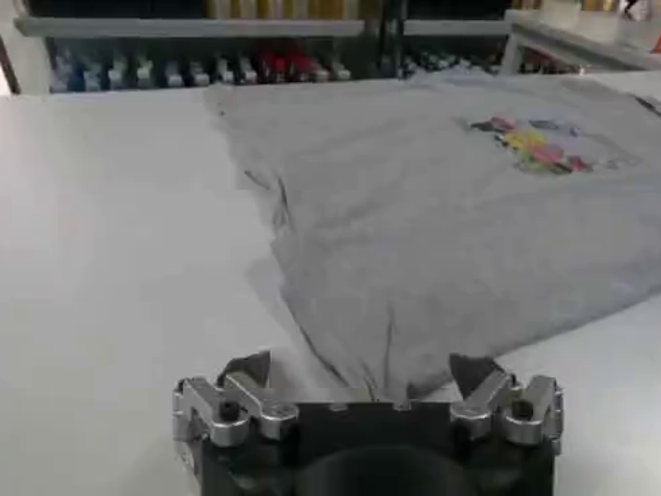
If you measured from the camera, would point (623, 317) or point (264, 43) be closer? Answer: point (623, 317)
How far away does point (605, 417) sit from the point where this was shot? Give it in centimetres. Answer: about 21.6cm
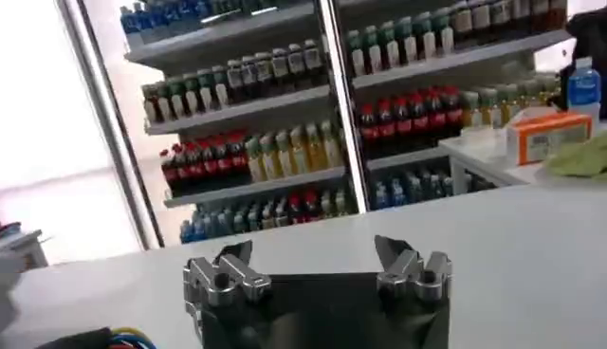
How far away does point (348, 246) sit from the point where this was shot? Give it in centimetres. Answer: about 53.5cm
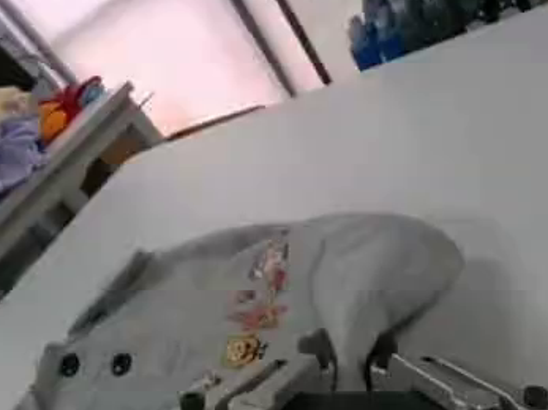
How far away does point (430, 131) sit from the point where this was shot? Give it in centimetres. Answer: about 34.1cm
